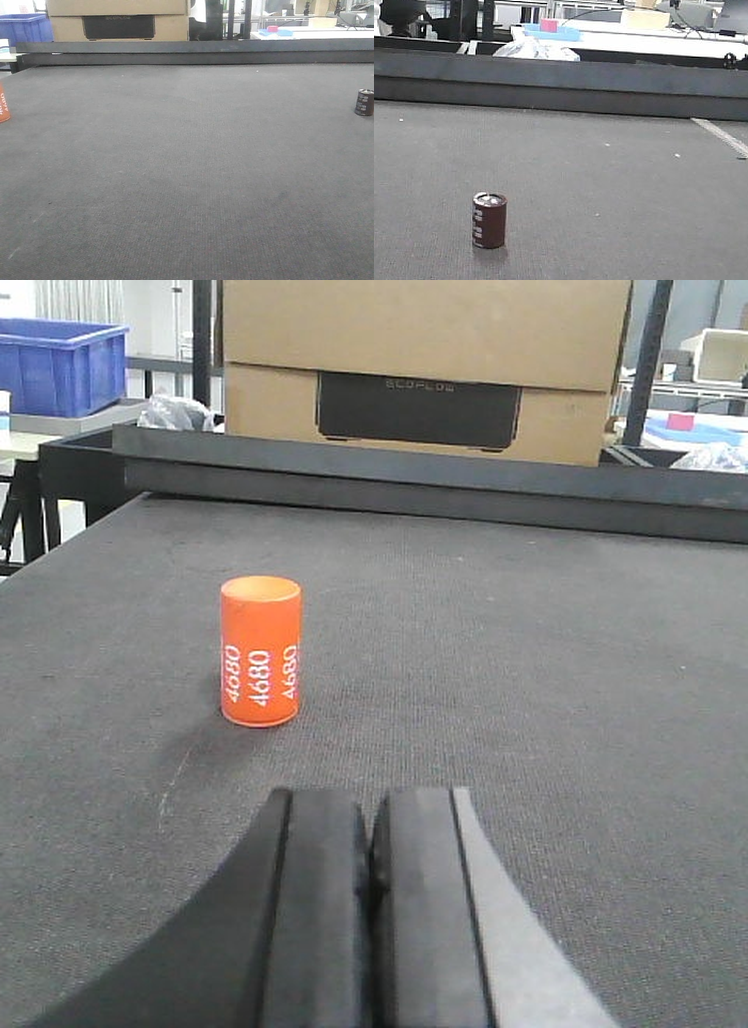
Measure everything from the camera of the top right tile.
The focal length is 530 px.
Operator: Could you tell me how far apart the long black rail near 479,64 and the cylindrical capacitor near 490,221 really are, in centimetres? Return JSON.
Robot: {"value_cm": 50.4}
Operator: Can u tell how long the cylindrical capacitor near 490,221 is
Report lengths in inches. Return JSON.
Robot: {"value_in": 1.9}
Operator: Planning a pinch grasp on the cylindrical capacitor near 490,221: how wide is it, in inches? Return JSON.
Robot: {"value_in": 1.1}
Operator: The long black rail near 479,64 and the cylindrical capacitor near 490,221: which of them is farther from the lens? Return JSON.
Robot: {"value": "long black rail"}
